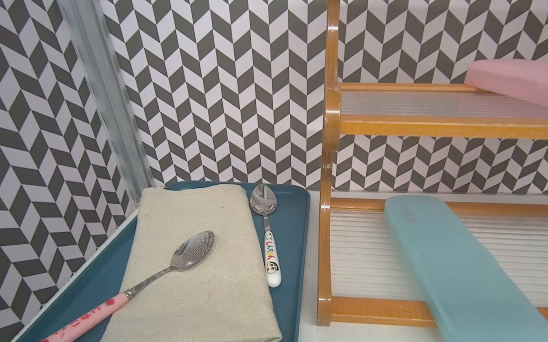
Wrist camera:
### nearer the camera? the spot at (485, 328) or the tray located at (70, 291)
The spot at (485, 328).

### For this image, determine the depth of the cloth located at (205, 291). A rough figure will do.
27cm.

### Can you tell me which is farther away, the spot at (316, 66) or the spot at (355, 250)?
The spot at (316, 66).

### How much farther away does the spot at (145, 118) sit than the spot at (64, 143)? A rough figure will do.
9cm.

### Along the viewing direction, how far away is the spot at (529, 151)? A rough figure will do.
44cm.

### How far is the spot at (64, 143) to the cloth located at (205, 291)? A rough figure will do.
28cm.

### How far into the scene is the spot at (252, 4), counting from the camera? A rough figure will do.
41cm.

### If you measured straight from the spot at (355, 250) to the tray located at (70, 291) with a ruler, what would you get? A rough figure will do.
32cm.

